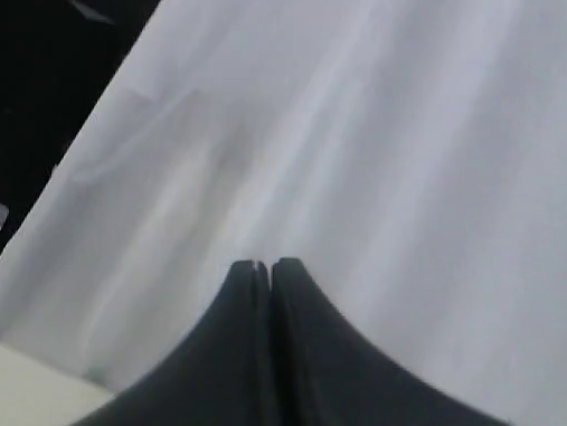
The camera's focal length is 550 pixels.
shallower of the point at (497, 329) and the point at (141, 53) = The point at (141, 53).
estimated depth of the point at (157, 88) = 63.4cm.
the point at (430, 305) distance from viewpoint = 72.8cm.
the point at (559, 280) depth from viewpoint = 74.3cm.
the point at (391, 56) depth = 67.6cm.
